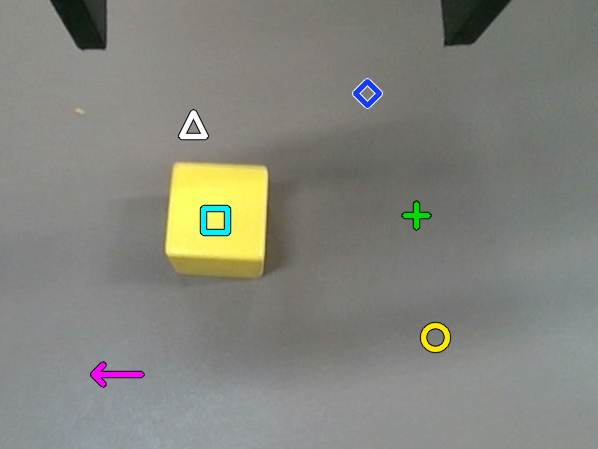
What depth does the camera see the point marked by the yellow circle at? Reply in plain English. About 32.7cm.
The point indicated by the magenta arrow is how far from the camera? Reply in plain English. Somewhere near 30.2cm.
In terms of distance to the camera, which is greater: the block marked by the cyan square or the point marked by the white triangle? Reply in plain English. I'd go with the point marked by the white triangle.
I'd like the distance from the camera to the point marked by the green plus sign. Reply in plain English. Looks like 34.6cm.
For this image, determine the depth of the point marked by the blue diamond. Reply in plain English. About 36.6cm from the camera.
